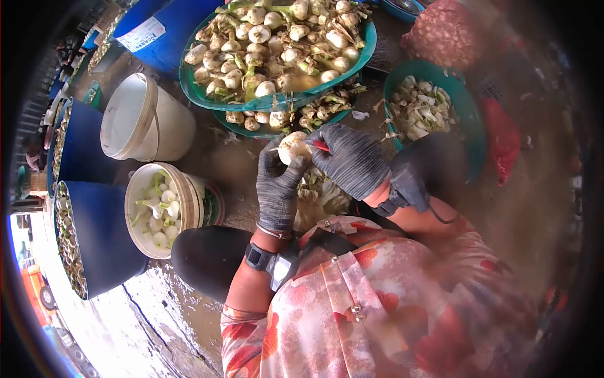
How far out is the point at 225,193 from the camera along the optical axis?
2.772 feet

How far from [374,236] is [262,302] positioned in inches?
8.72

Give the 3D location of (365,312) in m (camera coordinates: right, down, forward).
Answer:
(0.065, 0.126, 0.167)

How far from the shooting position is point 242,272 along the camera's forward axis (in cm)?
29.3

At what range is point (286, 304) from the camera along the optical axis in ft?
0.731

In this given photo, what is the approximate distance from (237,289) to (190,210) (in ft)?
0.928

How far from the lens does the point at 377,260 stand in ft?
0.732

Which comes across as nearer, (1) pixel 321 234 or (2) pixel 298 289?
(2) pixel 298 289

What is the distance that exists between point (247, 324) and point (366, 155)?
1.042 feet

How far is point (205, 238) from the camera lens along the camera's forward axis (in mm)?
352

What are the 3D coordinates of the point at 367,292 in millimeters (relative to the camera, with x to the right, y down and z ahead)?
(71, 111, 186)

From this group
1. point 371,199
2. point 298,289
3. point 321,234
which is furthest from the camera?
point 321,234

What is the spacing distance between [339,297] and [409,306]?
0.265 feet

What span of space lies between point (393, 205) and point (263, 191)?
7.63 inches

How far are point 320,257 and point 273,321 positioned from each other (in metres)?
0.134

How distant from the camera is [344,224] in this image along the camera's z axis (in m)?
0.382

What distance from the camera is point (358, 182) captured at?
0.823 feet

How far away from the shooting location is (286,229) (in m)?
0.302

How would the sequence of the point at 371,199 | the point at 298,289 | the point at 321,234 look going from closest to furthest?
1. the point at 298,289
2. the point at 371,199
3. the point at 321,234

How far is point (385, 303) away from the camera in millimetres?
167

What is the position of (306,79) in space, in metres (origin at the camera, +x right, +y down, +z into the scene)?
(0.007, -0.259, 0.390)

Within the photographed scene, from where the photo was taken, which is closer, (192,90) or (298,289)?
(298,289)
